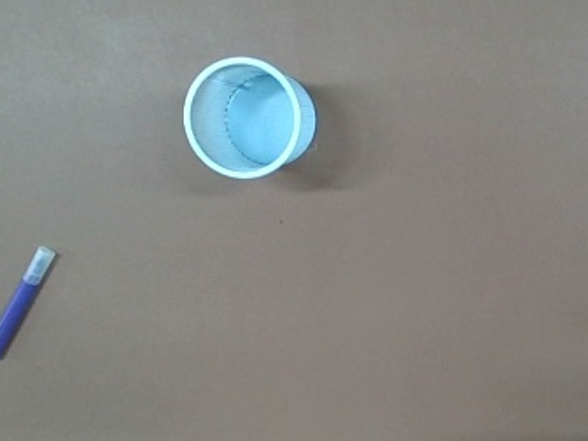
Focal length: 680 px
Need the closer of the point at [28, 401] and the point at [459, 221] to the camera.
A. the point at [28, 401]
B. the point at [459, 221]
B
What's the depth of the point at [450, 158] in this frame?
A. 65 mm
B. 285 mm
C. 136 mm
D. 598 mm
D
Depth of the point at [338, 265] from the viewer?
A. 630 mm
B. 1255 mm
A
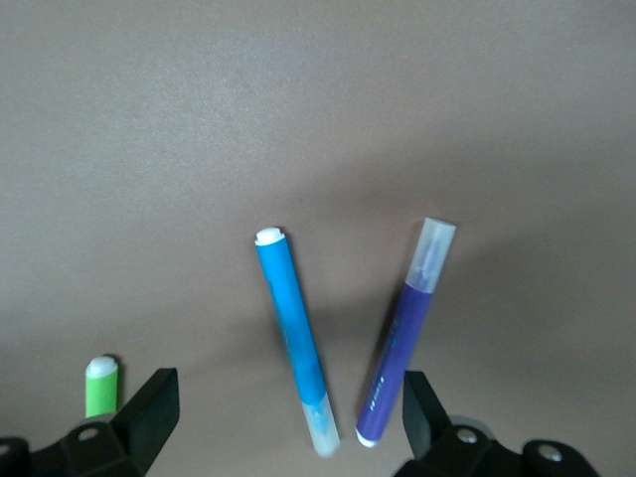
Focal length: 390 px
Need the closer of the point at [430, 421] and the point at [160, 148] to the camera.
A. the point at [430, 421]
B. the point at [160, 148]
A
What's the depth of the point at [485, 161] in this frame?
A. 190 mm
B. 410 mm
A
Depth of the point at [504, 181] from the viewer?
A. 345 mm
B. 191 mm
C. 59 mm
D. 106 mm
B
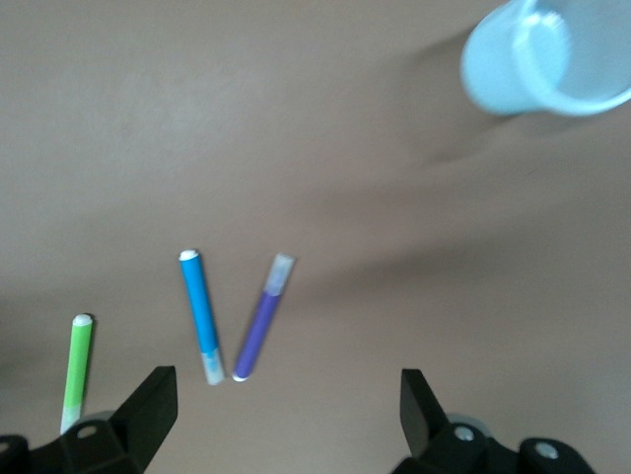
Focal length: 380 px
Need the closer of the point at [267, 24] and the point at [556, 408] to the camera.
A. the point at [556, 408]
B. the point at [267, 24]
B
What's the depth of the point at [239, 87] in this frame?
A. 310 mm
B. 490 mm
A
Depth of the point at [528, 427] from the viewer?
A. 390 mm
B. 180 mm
A
